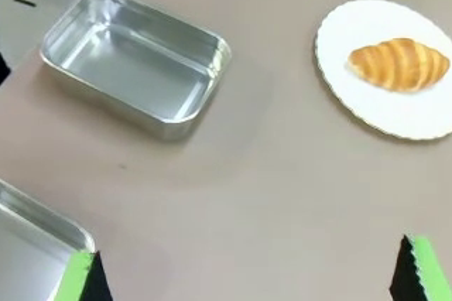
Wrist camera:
1. 1.8 inches of clearance, enough for the croissant seen at (x=404, y=65)? Yes or no?
no
2. Looking at this photo, what's the depth of the croissant seen at (x=404, y=65)? (in inches)
23.5
